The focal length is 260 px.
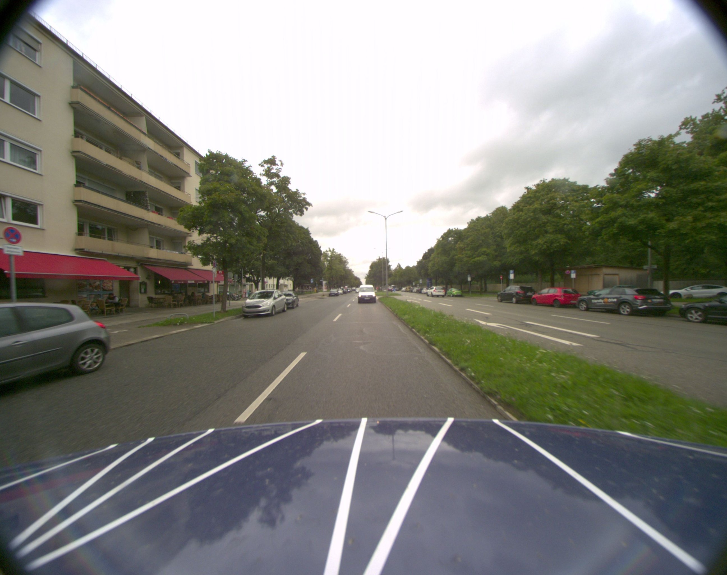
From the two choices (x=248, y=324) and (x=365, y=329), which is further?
(x=248, y=324)

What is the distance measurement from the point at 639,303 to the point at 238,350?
1825 cm

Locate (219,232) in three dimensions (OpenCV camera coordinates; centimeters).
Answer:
(-783, -309, 1374)

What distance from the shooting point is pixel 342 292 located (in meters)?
61.0

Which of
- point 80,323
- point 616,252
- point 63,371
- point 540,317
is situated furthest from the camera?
point 616,252

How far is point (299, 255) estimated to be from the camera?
48.8 m

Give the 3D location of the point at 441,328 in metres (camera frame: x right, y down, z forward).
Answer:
(2.34, 1.14, 7.75)

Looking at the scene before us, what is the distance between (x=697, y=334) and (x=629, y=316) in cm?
515

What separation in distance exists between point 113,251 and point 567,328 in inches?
974

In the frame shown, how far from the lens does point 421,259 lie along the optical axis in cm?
6303

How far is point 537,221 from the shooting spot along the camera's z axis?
23.2m

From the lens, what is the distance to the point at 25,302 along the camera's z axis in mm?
12187

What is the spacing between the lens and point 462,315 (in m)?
13.8

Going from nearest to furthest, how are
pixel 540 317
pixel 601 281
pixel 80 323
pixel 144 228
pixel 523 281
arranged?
pixel 80 323 < pixel 540 317 < pixel 144 228 < pixel 601 281 < pixel 523 281

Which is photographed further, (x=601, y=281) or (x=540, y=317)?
(x=601, y=281)

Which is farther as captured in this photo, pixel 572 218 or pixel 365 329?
pixel 572 218

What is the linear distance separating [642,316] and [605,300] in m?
1.99

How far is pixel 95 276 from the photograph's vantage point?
13.4 meters

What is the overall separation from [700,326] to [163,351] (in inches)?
791

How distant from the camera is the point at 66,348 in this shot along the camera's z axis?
4.68 meters

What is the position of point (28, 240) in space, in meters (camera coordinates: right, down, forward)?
(-16.25, -2.41, 12.31)

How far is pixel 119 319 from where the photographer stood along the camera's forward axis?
13908 millimetres

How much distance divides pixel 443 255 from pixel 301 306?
34.0 meters
